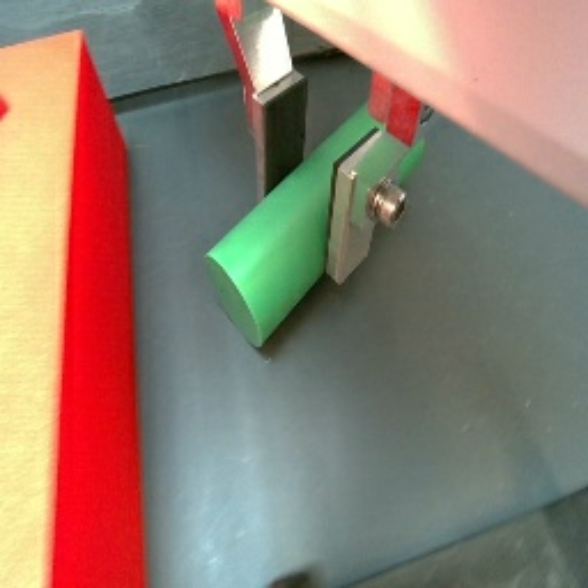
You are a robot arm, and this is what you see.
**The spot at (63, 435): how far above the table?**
about 47 mm

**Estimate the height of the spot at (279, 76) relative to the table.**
about 54 mm

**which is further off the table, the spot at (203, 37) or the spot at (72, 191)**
the spot at (72, 191)

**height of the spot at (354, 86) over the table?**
about 0 mm

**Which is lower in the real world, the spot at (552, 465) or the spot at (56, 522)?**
the spot at (552, 465)

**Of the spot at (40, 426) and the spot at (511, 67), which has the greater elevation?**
the spot at (511, 67)

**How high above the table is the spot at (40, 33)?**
about 31 mm

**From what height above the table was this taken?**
about 125 mm

